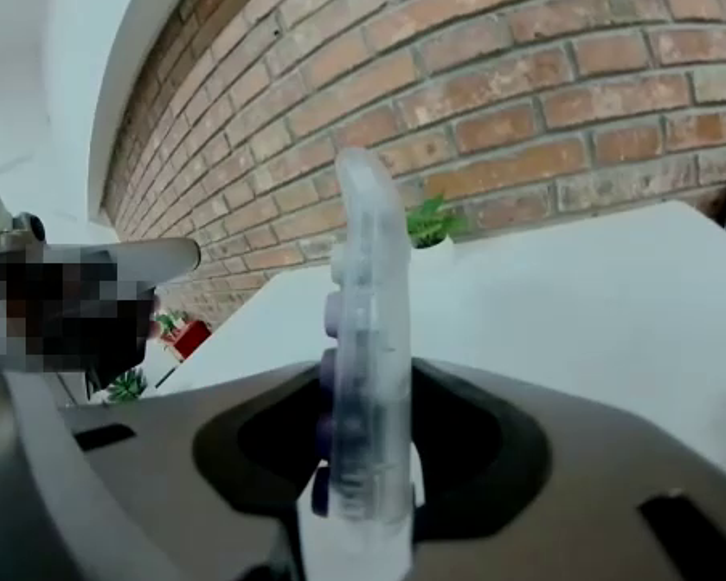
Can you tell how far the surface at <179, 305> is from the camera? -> 49.8 in.
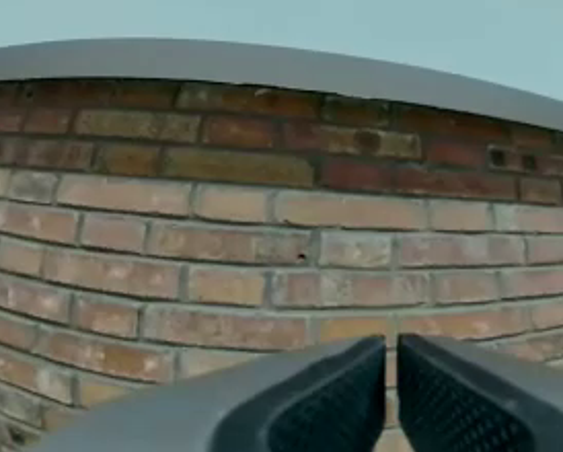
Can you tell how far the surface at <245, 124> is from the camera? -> 18.7 in.
